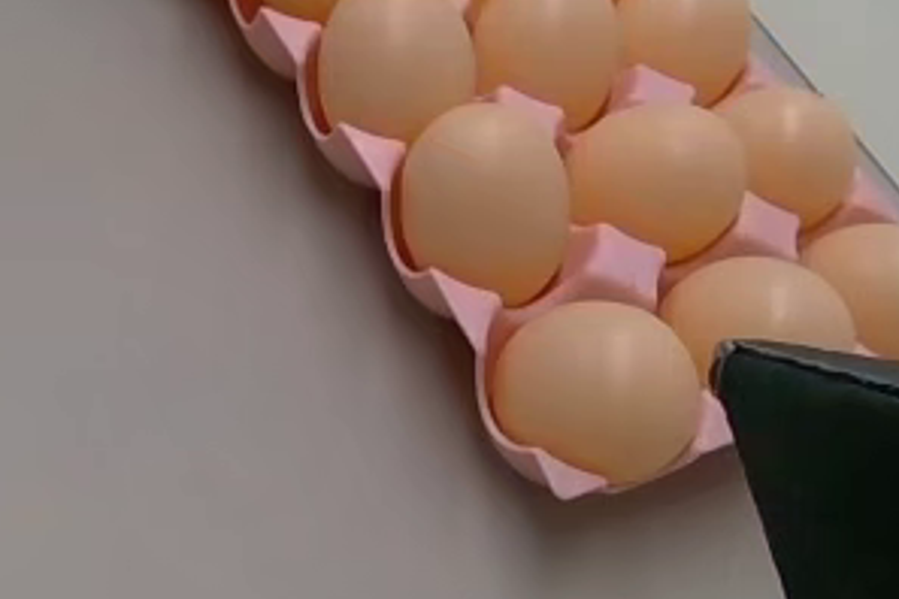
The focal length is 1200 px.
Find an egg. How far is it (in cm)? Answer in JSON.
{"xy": [482, 183], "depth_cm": 26.6}
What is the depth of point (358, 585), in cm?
23.7
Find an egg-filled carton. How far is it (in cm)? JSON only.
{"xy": [609, 264], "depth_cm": 27.1}
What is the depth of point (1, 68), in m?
0.320
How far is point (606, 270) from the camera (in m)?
0.270
